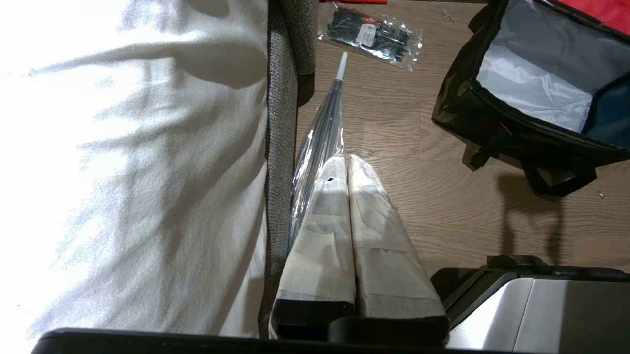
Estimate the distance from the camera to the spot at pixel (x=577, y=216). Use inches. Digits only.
25.7
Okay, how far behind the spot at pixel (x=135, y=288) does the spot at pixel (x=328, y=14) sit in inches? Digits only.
22.9
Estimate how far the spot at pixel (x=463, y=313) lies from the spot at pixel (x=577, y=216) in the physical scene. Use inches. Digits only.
17.4
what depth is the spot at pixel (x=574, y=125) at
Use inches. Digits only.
26.4
